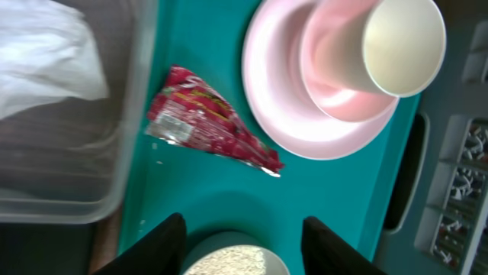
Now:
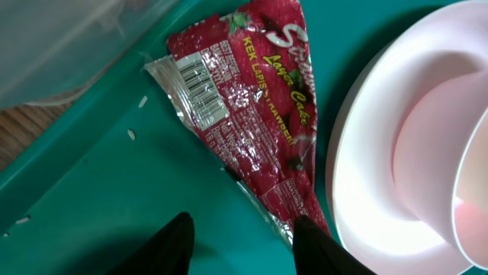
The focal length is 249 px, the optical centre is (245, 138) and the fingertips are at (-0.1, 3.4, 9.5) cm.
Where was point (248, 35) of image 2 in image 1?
[176, 92]
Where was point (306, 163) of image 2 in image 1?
[240, 127]
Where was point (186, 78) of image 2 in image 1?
[164, 125]
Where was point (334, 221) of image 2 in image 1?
[270, 138]
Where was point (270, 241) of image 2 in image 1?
[256, 173]
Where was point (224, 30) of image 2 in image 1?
[165, 97]
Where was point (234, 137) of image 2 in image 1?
[203, 136]
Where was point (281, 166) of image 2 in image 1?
[233, 134]
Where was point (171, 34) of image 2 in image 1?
[145, 113]
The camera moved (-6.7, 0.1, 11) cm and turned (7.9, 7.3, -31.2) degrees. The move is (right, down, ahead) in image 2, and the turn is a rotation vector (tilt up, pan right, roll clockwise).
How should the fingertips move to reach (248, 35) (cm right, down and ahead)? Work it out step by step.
In image 1: (176, 92)
Lens distortion: small
With the camera's turn undone = (176, 92) rotated by (-7.9, -7.3, 31.2) degrees = (170, 86)
Shift in x = 170 - 248 = -78 px
Pixels from centre = 170 - 245 = -75 px
Depth = (focal length * move right - pixels from centre * move ahead) / shift = (249 * (-6.7) - (-75) * 11) / (-78) = (-1668.3 - (-825)) / (-78) = -843.3 / (-78) = 10.8 cm
Right of the camera = (x - centre x) * depth / focal length = (248 - 245) * 10.8 / 249 = 0.1 cm
Down from the camera = (y - centre y) * depth / focal length = (35 - 138) * 10.8 / 249 = -4.5 cm
From the fingertips = (right, down, depth) - fingertips = (0.1, -4.5, 10.8) - (-0.1, 3.4, 9.5) = (0.2, -7.9, 1.3) cm
Would closing now pinch that exact spot? no
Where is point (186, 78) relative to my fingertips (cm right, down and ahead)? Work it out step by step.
In image 1: (164, 125)
Lens distortion: small
With the camera's turn undone = (164, 125) rotated by (-7.9, -7.3, 31.2) degrees = (140, 108)
Shift in x = 140 - 186 = -46 px
Pixels from centre = 140 - 245 = -105 px
Depth = (focal length * move right - pixels from centre * move ahead) / shift = (249 * (-6.7) - (-105) * 11) / (-46) = (-1668.3 - (-1155)) / (-46) = -513.3 / (-46) = 11.2 cm
Right of the camera = (x - centre x) * depth / focal length = (186 - 245) * 11.2 / 249 = -2.7 cm
Down from the camera = (y - centre y) * depth / focal length = (78 - 138) * 11.2 / 249 = -2.7 cm
From the fingertips = (right, down, depth) - fingertips = (-2.7, -2.7, 11.2) - (-0.1, 3.4, 9.5) = (-2.6, -6.1, 1.7) cm
Would closing now pinch that exact spot? no
